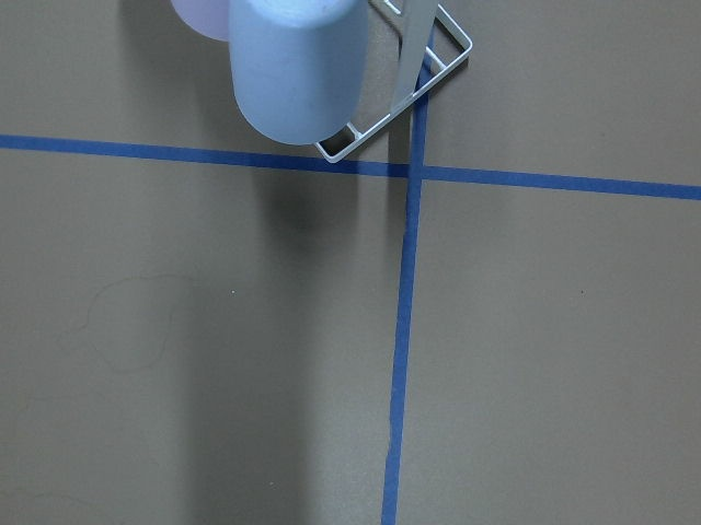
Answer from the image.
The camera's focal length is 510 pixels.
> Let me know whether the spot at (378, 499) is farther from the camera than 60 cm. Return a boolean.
false
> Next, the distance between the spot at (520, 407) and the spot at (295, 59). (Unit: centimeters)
The spot at (520, 407) and the spot at (295, 59) sit about 28.2 cm from each other.
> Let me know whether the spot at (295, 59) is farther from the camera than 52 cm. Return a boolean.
false
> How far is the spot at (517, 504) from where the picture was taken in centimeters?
In this image, the depth of the spot at (517, 504) is roughly 36.3 cm.
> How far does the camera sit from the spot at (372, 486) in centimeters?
From the viewpoint of this photo, the spot at (372, 486) is 36.4 cm away.
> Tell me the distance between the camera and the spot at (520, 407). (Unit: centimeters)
By my estimate, the spot at (520, 407) is 36.5 cm from the camera.
